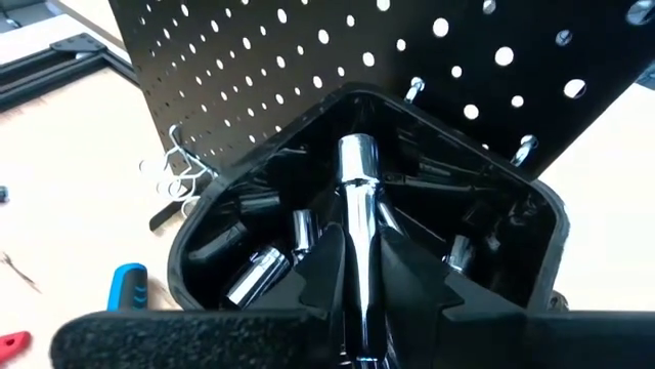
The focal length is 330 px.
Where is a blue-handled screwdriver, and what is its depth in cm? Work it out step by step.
Location: (128, 292)
Endpoints: (111, 287), (146, 287)
Size in the image = 146 − 111 = 35 px
Actual size ≈ 3.2 cm
Depth = focal length × actual size ÷ size in the image = 330 × 3.2 ÷ 35 = 30.2 cm
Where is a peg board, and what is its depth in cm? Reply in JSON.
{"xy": [526, 65], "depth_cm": 11.5}
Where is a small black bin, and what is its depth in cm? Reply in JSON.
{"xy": [461, 194], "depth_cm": 14.5}
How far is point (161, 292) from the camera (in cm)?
35.8
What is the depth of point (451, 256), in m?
0.154
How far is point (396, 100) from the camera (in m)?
0.140
